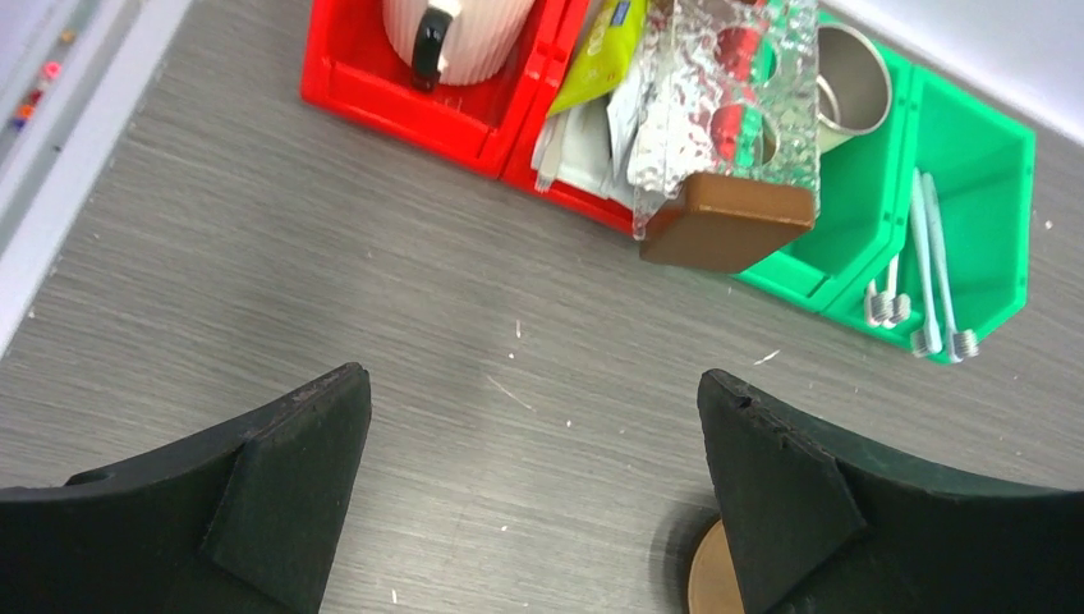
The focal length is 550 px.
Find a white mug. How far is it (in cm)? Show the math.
Pixel: (468, 41)
Opposite edges: (393, 45), (513, 45)
Apparent size = 513 - 393 = 120 px
Real size ≈ 7.4 cm
Depth = focal length × real size / apparent size = 550 × 7.4 / 120 = 33.9 cm
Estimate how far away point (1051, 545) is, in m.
0.05
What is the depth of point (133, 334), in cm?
28.8
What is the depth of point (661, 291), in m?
0.39
